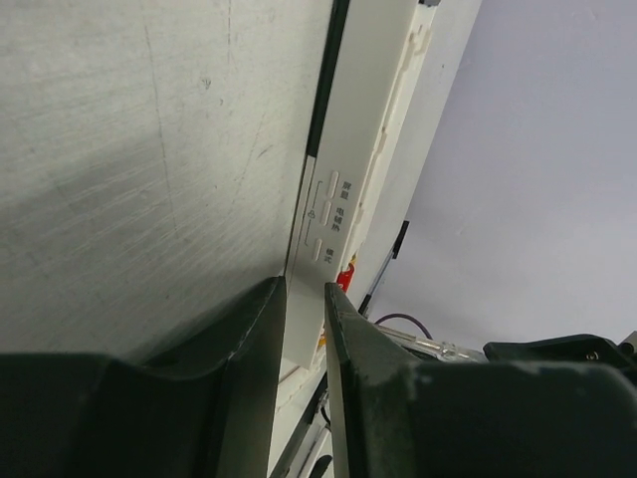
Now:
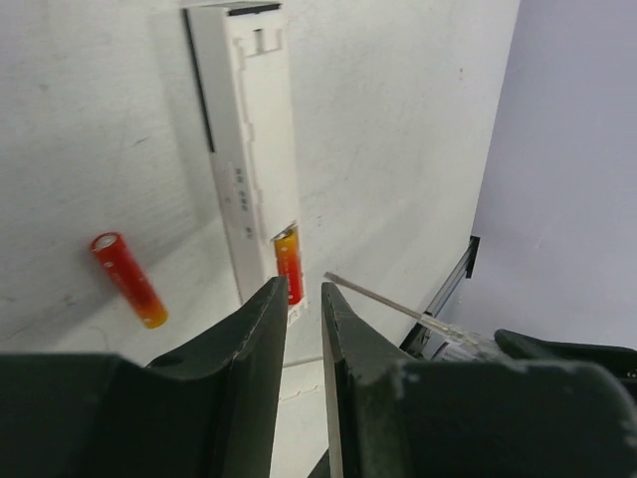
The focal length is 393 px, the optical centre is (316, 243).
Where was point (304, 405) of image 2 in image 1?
[287, 407]
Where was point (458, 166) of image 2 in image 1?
[417, 158]
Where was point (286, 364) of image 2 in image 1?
[289, 373]
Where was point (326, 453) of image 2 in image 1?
[287, 444]
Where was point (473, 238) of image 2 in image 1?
[405, 223]
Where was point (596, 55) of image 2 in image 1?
[535, 65]
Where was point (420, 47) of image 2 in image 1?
[435, 40]
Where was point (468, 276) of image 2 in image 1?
[394, 257]
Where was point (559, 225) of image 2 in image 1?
[481, 216]
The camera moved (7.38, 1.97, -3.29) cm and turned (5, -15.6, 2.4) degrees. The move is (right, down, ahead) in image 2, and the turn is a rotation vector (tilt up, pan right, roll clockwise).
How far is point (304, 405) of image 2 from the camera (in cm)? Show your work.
Match in image 1: (287, 407)
Lens distortion: small
With the camera's turn undone = (287, 407) rotated by (-5, 15.6, -2.4) degrees = (404, 452)
Parallax in x = 404 − 304 = 100 px
Pixels from centre = 404 − 316 = 88 px
Depth = (focal length × move right − pixels from centre × move ahead) / parallax = (393 × 7.38 − 88 × (-3.29)) / 100 = (2900.34 − (-289.52)) / 100 = 3189.86 / 100 = 31.9 cm
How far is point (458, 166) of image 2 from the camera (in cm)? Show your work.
Match in image 1: (417, 158)
Lens distortion: small
With the camera's turn undone = (417, 158) rotated by (-5, 15.6, -2.4) degrees = (537, 179)
Parallax in x = 537 − 458 = 79 px
Pixels from centre = 537 − 316 = 221 px
Depth = (focal length × move right − pixels from centre × move ahead) / parallax = (393 × 7.38 − 221 × (-3.29)) / 79 = (2900.34 − (-727.09)) / 79 = 3627.43 / 79 = 45.9 cm
